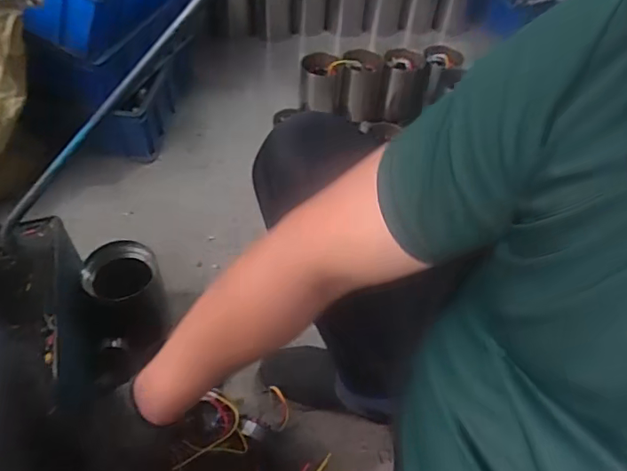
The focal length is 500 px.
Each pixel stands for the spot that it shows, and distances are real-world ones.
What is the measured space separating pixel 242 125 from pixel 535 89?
1.49 meters

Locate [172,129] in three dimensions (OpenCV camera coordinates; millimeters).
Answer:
(-380, -286, 1351)

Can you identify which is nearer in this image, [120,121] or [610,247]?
[610,247]

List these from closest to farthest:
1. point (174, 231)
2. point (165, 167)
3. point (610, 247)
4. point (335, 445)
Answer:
1. point (610, 247)
2. point (335, 445)
3. point (174, 231)
4. point (165, 167)

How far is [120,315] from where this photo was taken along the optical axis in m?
0.80

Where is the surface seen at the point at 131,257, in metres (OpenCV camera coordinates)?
(-0.317, 0.038, 0.874)

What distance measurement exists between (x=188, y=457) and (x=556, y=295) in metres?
0.57

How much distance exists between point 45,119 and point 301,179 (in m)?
0.77

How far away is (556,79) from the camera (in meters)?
0.25

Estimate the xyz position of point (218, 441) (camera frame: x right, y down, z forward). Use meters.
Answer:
(-0.133, 0.287, 0.699)

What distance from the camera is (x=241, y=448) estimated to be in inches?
29.48

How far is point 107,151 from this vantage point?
46.25 inches

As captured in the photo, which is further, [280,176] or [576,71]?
[280,176]

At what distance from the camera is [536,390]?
301mm

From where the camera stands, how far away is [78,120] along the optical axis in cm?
113.6

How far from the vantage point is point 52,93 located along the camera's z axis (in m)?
1.04

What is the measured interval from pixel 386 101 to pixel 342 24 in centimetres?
69.0

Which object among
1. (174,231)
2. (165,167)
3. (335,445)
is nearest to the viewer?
(335,445)

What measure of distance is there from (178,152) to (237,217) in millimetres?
300

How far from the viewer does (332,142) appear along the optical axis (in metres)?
0.60

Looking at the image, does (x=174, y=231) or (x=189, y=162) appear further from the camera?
(x=189, y=162)

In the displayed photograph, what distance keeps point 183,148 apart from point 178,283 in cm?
45.8

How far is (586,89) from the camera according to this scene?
0.24m
